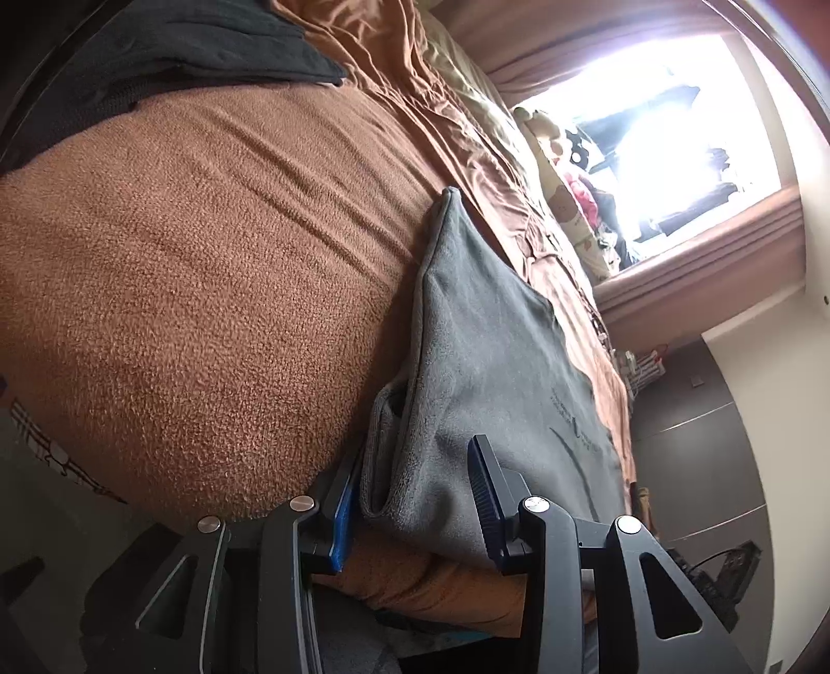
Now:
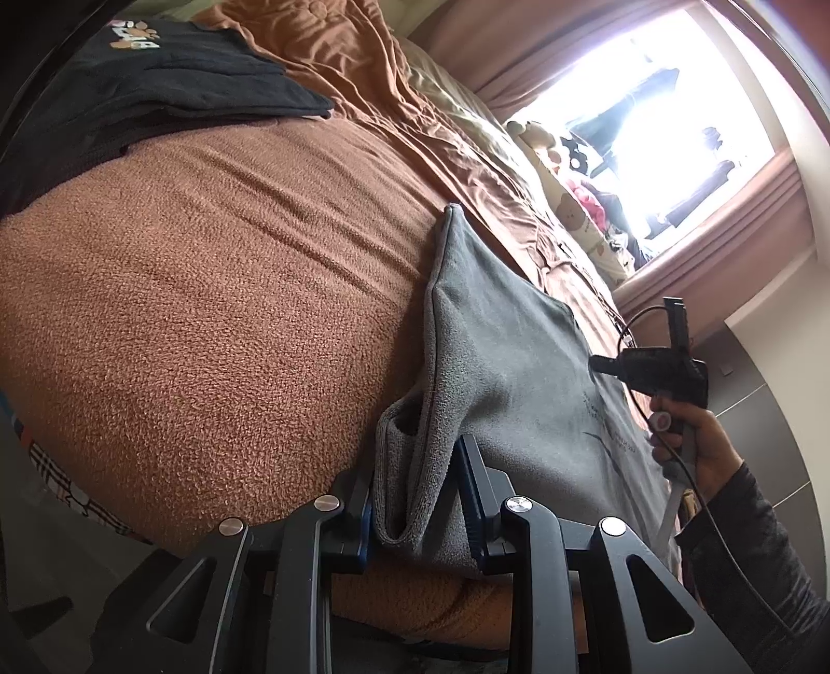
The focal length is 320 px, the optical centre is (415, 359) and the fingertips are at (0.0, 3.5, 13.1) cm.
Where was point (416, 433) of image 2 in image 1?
[401, 415]
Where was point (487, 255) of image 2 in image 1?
[478, 244]
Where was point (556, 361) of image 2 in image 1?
[531, 355]
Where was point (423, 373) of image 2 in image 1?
[408, 360]
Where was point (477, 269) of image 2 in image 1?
[467, 256]
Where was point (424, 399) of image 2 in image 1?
[408, 385]
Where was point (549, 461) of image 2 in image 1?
[519, 455]
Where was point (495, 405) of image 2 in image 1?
[471, 395]
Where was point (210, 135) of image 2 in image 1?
[221, 95]
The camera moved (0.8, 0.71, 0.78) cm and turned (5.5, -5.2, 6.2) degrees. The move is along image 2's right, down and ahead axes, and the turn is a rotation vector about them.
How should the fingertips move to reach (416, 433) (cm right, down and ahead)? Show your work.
In image 1: (401, 415)
Lens distortion: small
With the camera's turn undone = (401, 415) rotated by (-5.5, 5.2, -6.2) degrees = (438, 447)
Shift in x = 438 - 416 = 22 px
Pixels from centre = 438 - 415 = 23 px
Depth = (focal length × move right - pixels from centre × move ahead) / shift = (320 × 0.8 - 23 × 0.78) / 22 = (256 - 17.94) / 22 = 238.06 / 22 = 10.8 cm
Right of the camera = (x - centre x) × depth / focal length = (416 - 415) × 10.8 / 320 = 0.0 cm
Down from the camera = (y - centre y) × depth / focal length = (433 - 359) × 10.8 / 320 = 2.5 cm
From the fingertips = (right, down, depth) - fingertips = (0.0, 2.5, 10.8) - (0.0, 3.5, 13.1) = (0.0, -1.0, -2.3) cm
Between the fingers? maybe
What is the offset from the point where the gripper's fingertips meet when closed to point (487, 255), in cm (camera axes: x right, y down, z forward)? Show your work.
In image 1: (478, 244)
Lens distortion: too large to triangulate
Estimated depth ≈ 29.0 cm
Right of the camera ≈ 6.9 cm
Down from the camera ≈ -10.0 cm
From the fingertips = (right, down, depth) - fingertips = (6.9, -10.0, 29.0) - (0.0, 3.5, 13.1) = (6.9, -13.5, 15.9) cm
Between the fingers? no
